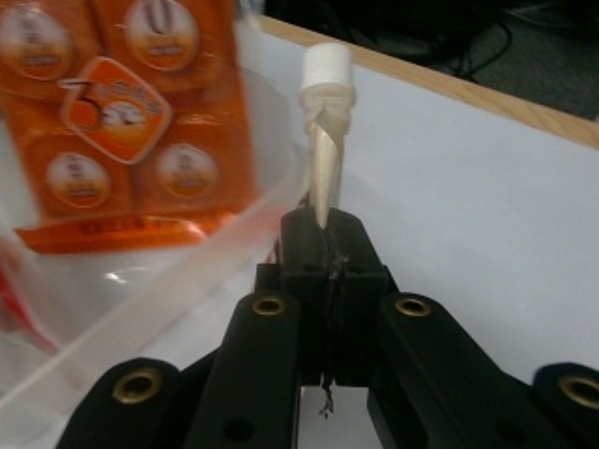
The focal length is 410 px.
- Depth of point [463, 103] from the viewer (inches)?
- 13.4 inches.
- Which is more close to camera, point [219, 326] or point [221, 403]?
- Point [221, 403].
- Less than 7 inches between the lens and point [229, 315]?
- No.
